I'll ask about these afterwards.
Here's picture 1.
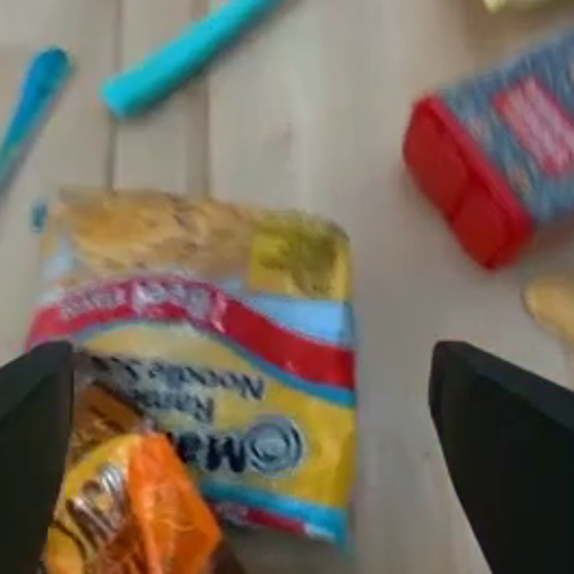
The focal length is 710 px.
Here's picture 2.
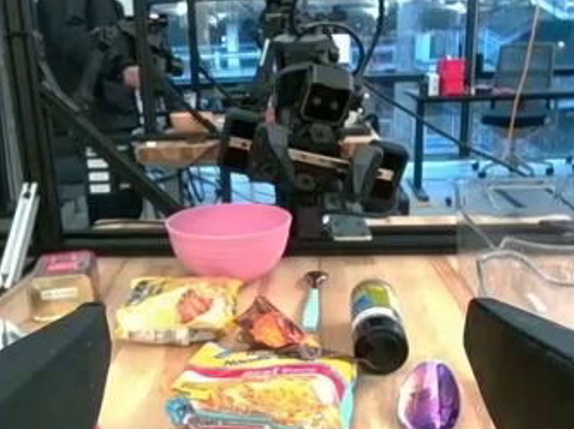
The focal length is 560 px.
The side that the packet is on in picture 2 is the left.
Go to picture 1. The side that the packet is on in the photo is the left.
